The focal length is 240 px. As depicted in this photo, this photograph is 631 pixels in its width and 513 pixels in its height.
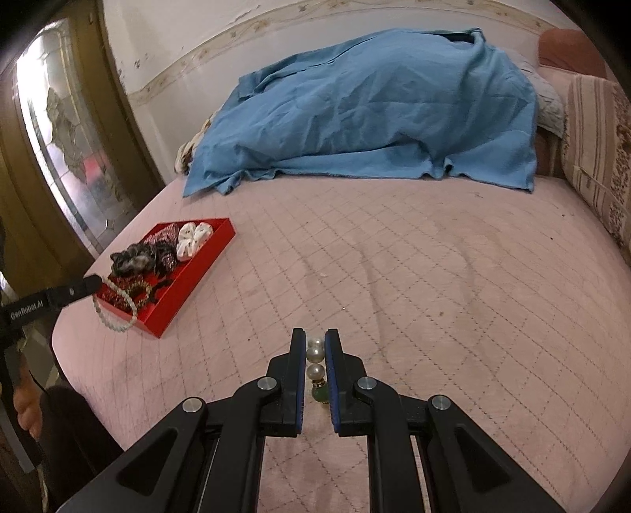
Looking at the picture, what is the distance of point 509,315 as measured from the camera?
0.644 feet

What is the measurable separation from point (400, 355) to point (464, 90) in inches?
21.36

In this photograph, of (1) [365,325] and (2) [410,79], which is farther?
(2) [410,79]

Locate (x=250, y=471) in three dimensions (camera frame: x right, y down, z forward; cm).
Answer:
(-1.5, 4.8, 4.3)

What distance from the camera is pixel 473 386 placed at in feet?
0.534

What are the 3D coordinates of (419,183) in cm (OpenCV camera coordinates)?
(21.6, -17.9, 42.7)

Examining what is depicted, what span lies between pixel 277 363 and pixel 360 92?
1.827ft

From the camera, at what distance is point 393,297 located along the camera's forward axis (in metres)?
0.259

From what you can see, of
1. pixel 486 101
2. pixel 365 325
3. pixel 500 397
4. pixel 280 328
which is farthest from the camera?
pixel 486 101

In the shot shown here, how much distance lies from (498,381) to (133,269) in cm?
54.5

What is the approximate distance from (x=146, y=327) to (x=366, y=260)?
309 millimetres

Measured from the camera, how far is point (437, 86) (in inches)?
13.61

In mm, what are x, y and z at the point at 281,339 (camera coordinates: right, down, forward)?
(-32, 72, 251)

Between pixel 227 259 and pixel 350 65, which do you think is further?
pixel 350 65

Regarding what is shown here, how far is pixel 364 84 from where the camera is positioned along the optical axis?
1.332 feet

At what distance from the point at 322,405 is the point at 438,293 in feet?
0.564

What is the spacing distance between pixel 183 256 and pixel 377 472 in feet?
1.353

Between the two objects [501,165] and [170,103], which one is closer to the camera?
[501,165]

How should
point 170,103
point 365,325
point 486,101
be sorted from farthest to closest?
point 170,103
point 486,101
point 365,325

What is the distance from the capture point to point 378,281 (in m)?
0.281

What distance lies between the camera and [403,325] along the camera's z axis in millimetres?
232

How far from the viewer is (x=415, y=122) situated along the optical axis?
412 mm

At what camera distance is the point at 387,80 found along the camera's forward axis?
0.383 m
